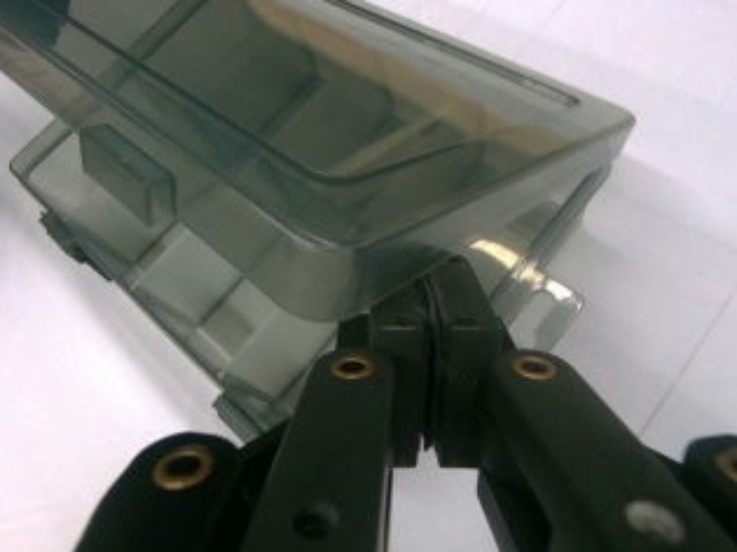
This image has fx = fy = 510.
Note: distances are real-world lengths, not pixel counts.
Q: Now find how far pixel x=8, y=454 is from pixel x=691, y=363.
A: ~25.6 cm
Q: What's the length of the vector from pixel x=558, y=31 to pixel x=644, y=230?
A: ~10.4 cm
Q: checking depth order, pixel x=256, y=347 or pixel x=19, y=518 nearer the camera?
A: Pixel x=256, y=347
